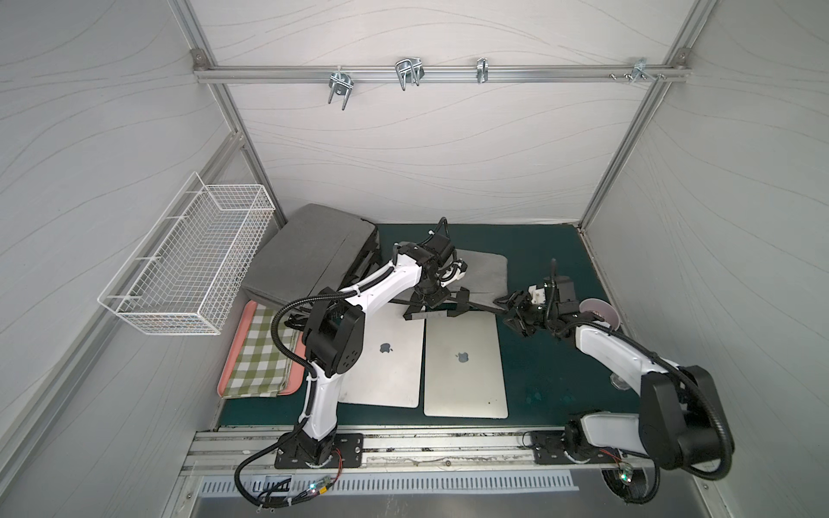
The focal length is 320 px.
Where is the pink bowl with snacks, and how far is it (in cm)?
(596, 304), 95.9 cm
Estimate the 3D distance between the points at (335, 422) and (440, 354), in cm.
33.3
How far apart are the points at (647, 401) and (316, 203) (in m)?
1.11
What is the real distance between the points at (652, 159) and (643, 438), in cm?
78.5
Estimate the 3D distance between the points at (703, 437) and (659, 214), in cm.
64.9
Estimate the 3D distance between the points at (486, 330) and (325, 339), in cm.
55.0
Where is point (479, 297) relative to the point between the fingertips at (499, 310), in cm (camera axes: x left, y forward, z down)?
5.6, 0.8, -3.7
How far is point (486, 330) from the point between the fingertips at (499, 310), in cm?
9.1
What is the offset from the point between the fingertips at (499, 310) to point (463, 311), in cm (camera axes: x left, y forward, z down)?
9.7, 2.6, 0.6
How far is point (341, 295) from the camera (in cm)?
54.0
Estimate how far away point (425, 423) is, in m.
0.80
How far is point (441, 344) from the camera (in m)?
0.92
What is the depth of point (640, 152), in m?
0.97
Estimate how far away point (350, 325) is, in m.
0.51
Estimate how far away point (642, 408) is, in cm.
46.6
